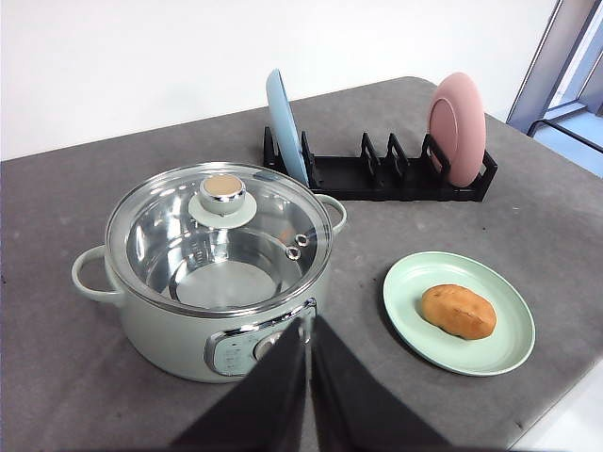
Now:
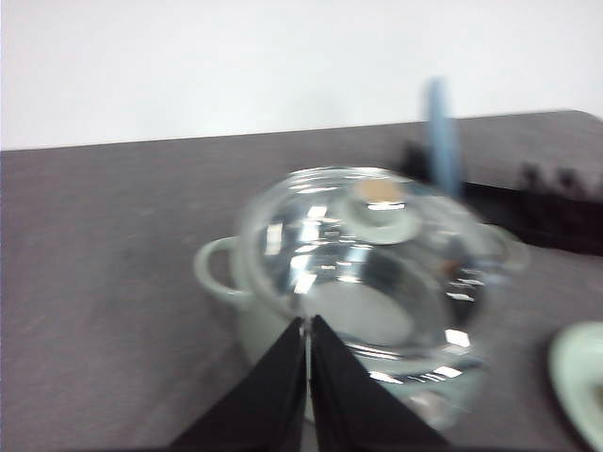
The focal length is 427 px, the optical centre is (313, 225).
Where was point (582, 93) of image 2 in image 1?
[410, 59]
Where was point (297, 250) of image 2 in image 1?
[168, 246]
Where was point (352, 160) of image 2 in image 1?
[217, 150]
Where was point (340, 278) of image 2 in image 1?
[211, 260]
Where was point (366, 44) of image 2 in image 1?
[207, 40]
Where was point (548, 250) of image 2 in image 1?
[384, 203]
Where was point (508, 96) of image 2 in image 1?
[347, 71]
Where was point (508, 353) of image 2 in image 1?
[354, 291]
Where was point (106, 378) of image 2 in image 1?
[9, 391]
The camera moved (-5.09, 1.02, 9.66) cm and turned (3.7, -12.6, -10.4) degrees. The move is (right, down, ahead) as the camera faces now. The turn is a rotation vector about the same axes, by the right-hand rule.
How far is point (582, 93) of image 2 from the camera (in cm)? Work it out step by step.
Same point in image 1: (410, 59)
Lens distortion: small
Without the rotation = (410, 59) rotated by (-3.7, 12.6, 10.4) degrees = (541, 107)
Parallax in x = 541 - 582 = -41 px
Pixels from centre = 541 - 313 = 228 px
Depth = (focal length * move right - pixels from centre * move ahead) / parallax = (427 * (-5.09) - 228 * 9.66) / (-41) = (-2173.43 - 2202.48) / (-41) = -4375.91 / (-41) = 106.7 cm
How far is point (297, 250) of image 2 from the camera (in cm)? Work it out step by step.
Same point in image 1: (168, 246)
Lens distortion: small
Without the rotation = (168, 246) rotated by (-3.7, 12.6, 10.4) degrees = (262, 255)
Parallax in x = 262 - 297 = -35 px
Pixels from centre = 262 - 313 = -51 px
Depth = (focal length * move right - pixels from centre * move ahead) / parallax = (427 * (-5.09) - (-51) * 9.66) / (-35) = (-2173.43 - (-492.66)) / (-35) = -1680.77 / (-35) = 48.0 cm
